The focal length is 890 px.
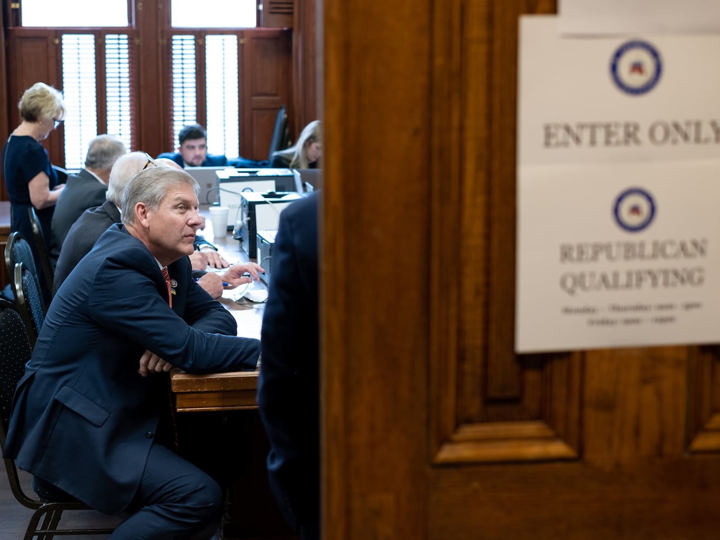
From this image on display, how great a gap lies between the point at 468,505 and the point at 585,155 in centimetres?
42

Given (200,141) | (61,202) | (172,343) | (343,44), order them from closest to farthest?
(343,44)
(172,343)
(61,202)
(200,141)

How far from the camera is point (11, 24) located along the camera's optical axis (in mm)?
7679

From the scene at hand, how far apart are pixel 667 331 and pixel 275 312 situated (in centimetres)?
64

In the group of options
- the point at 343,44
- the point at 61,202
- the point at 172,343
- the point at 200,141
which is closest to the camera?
the point at 343,44

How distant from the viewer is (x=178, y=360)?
7.76ft

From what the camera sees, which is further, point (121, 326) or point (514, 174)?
point (121, 326)

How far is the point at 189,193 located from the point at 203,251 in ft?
4.57

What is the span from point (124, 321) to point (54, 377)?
10.8 inches

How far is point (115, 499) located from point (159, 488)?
120 millimetres

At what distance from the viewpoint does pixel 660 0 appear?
0.98m

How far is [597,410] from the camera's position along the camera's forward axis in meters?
1.04

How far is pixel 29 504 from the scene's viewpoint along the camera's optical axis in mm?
2541

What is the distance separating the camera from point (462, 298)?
1.00m

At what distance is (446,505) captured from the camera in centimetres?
103

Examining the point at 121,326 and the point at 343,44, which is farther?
the point at 121,326

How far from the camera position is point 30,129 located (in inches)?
213

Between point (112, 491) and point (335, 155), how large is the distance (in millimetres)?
1776

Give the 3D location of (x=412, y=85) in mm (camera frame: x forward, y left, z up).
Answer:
(951, -56, 197)

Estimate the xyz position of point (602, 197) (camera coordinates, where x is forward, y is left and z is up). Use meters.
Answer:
(1.00, -0.27, 0.08)

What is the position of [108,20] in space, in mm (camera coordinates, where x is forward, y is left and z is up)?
(7843, 2209, 2197)

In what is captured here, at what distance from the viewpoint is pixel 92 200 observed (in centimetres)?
432

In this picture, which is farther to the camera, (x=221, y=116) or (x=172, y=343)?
(x=221, y=116)
